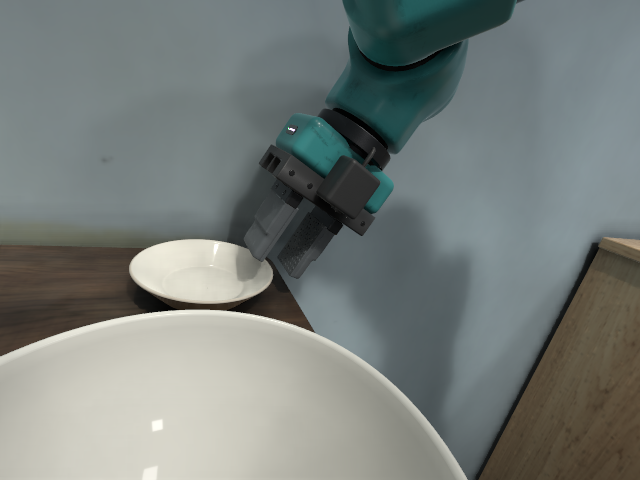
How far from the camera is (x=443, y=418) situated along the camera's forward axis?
0.712 metres

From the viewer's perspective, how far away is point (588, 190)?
0.594 meters

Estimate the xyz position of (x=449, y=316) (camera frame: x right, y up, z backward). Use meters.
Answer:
(0.223, -0.131, -0.582)

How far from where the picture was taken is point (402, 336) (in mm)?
554

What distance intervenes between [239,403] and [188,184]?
246 millimetres

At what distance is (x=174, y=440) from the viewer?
0.135 m

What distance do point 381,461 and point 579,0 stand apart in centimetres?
57.9

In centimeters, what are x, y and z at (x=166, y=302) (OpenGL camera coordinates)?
(-10.8, -4.4, -23.7)

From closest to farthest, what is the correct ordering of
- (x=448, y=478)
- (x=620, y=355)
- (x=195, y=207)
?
1. (x=448, y=478)
2. (x=195, y=207)
3. (x=620, y=355)

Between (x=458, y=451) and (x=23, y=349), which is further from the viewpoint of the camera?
(x=458, y=451)

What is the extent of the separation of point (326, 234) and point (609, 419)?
2.393ft

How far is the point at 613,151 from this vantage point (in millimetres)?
578

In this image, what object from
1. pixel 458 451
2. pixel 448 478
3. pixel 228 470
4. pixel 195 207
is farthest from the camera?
pixel 458 451

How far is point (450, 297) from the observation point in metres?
0.563

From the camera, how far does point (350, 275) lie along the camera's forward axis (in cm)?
46.1

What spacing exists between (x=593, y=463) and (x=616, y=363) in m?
0.206

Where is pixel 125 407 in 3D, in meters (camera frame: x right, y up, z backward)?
(-0.075, -0.064, -0.130)

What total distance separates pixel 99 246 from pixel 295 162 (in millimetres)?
220

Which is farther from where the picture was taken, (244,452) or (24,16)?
(24,16)

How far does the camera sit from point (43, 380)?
4.37 inches

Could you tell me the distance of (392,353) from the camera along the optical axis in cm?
56.2

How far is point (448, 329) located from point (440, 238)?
193 millimetres

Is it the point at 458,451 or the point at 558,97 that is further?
the point at 458,451
